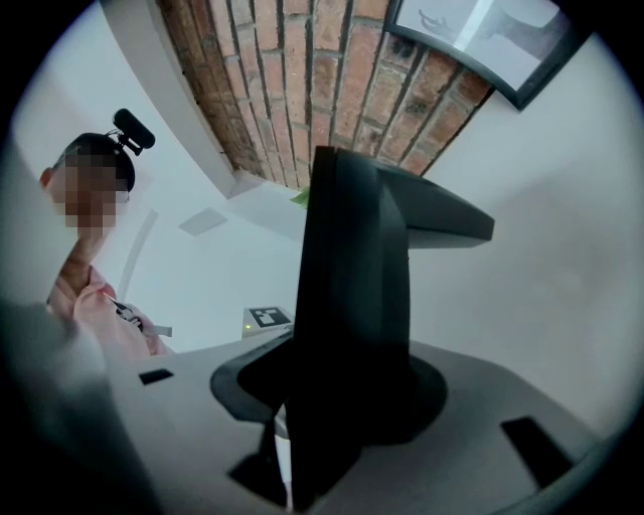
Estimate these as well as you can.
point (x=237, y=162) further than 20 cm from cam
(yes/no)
yes

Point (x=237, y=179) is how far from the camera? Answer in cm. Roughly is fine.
60

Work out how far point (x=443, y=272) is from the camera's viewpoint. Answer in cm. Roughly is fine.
19

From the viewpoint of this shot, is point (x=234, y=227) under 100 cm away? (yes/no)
yes

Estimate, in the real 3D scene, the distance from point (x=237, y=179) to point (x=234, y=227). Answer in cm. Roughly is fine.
23

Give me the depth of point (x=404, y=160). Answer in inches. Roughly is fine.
11

